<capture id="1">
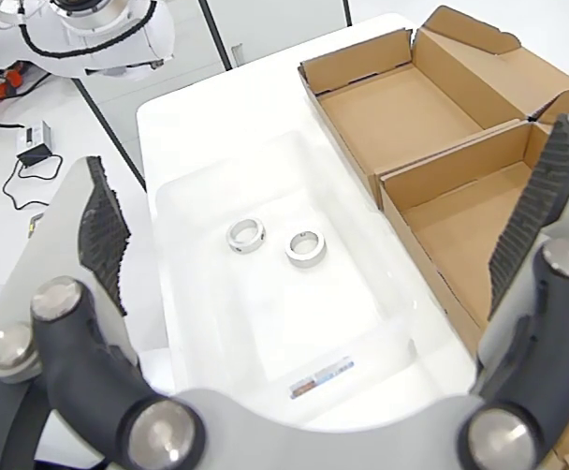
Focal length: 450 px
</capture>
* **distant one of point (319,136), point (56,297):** Point (319,136)
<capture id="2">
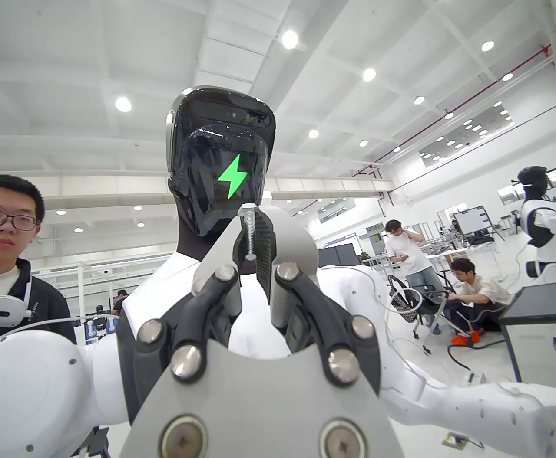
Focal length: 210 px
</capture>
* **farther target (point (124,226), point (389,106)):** Point (124,226)
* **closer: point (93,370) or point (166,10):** Point (93,370)
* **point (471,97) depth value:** 4.490 m
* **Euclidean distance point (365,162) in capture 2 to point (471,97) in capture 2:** 2.858 m
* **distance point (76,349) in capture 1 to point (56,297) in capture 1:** 0.012 m
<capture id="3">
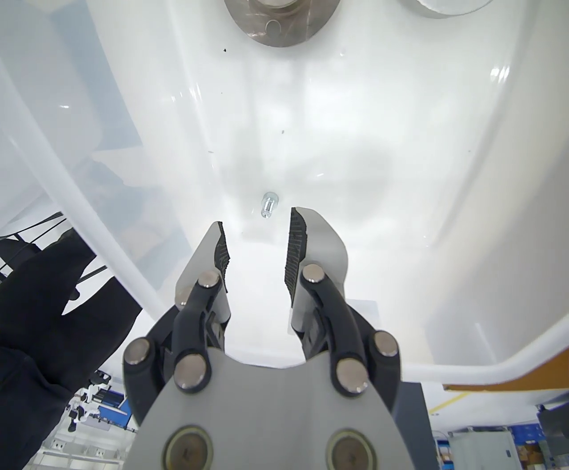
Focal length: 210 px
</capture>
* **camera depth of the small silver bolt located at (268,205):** 0.161 m
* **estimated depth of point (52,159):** 0.062 m
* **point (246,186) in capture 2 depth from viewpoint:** 0.314 m
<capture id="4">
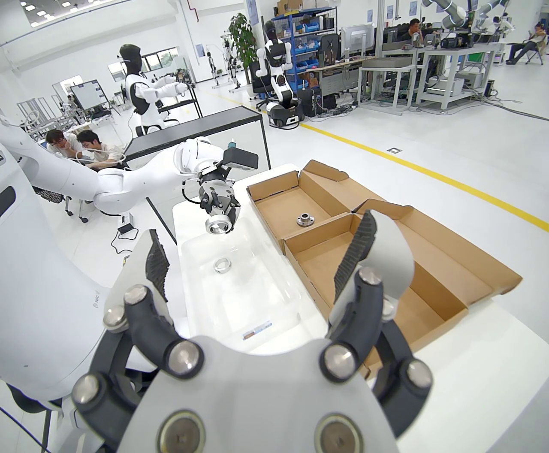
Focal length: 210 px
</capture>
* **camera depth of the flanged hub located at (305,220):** 0.658 m
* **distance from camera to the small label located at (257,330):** 0.439 m
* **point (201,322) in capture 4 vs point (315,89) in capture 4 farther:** Point (315,89) in capture 4
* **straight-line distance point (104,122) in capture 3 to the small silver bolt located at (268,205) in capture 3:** 0.130 m
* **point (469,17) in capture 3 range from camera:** 0.084 m
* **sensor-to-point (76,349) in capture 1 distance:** 0.078 m
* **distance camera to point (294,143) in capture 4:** 3.123 m
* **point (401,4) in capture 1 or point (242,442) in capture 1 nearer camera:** Point (242,442) in capture 1
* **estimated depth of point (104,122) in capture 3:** 0.146 m
